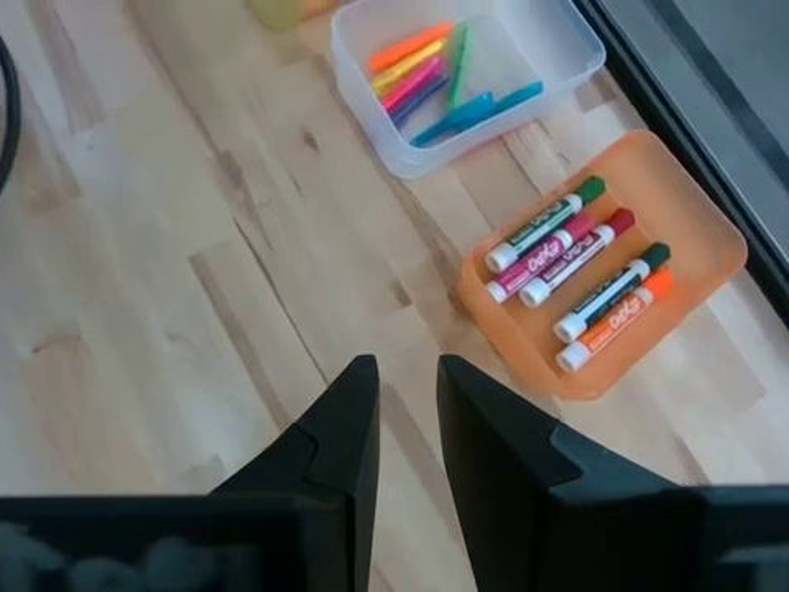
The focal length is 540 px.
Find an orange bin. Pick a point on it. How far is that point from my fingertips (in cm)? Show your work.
Where the fingertips would meet: at (419, 384), depth: about 10.9 cm
Orange bin: at (653, 188), depth: about 42.5 cm
Forward = object depth - fingertip depth = 42.5 - 10.9 = 31.6 cm
Right of the fingertips: about 21.7 cm
Down from the fingertips: about -10.1 cm
Distance = sqrt(forward^2 + right^2 + down^2) = sqrt(31.6^2 + 21.7^2 + (-10.1)^2) = 39.6 cm
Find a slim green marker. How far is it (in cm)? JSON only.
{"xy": [462, 30], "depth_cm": 47.1}
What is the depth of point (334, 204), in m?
0.420
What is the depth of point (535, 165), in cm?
45.1
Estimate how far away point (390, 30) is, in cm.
45.9
